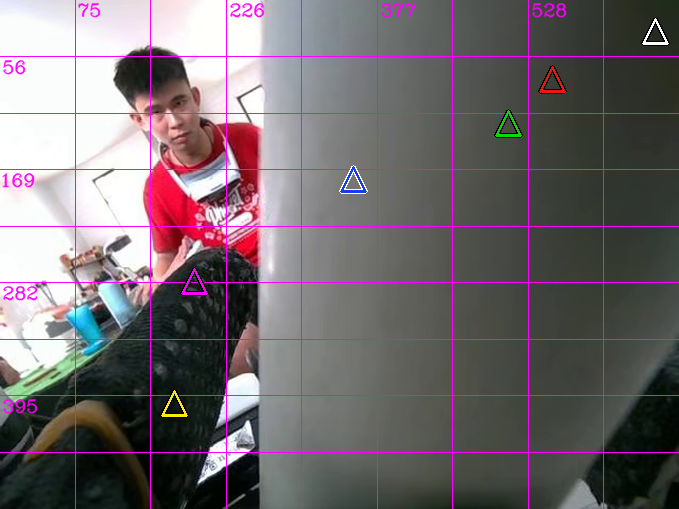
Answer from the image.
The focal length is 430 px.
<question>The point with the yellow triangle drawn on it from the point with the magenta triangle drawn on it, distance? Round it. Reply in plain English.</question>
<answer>Straight line: 1 inch.</answer>
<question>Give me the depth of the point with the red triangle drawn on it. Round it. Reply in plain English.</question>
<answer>That's 2 inches.</answer>
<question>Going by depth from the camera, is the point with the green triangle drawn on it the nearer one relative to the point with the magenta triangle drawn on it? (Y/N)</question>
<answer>Y</answer>
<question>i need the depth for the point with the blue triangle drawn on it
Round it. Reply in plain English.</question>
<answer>Roughly 2 inches from the viewpoint.</answer>
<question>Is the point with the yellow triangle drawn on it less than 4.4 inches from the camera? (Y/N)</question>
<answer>Y</answer>
